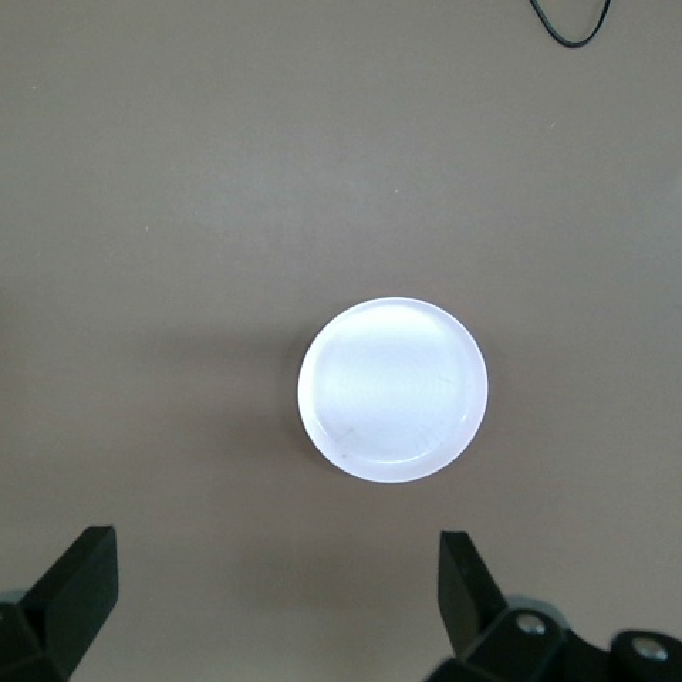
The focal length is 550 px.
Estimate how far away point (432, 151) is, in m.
0.519
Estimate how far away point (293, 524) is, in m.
0.573
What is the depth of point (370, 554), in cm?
57.9
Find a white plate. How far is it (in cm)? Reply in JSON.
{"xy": [392, 390], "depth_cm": 54.9}
